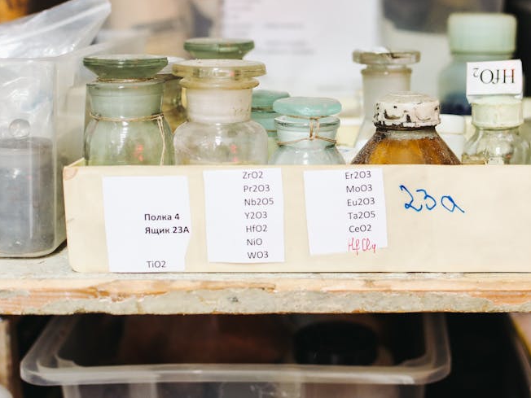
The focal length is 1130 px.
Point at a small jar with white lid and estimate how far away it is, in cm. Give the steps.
Pixel: (220, 114)
Edges: (217, 59), (222, 164)
Span in pixels = √((222 − 217)² + (164 − 59)²) = 105 px
Physical span ≈ 6.5 cm
Depth = focal length × physical span / span in pixels = 1130 × 6.5 / 105 = 70.0 cm
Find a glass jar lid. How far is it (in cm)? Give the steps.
Pixel: (219, 73)
Edges: (174, 73), (265, 73)
Span in pixels = 265 − 174 = 91 px
Physical span ≈ 5.6 cm
Depth = focal length × physical span / span in pixels = 1130 × 5.6 / 91 = 69.5 cm
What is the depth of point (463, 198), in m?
0.683
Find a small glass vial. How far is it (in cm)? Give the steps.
Pixel: (21, 193)
Edges: (18, 120), (23, 255)
Span in pixels = √((23 − 18)² + (255 − 120)²) = 135 px
Physical span ≈ 8.5 cm
Depth = focal length × physical span / span in pixels = 1130 × 8.5 / 135 = 71.1 cm
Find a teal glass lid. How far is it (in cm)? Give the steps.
Pixel: (125, 66)
Edges: (85, 65), (166, 64)
Span in pixels = √((166 − 85)² + (65 − 64)²) = 81 px
Physical span ≈ 5.1 cm
Depth = focal length × physical span / span in pixels = 1130 × 5.1 / 81 = 71.1 cm
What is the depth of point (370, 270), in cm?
69.7
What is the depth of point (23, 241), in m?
0.714
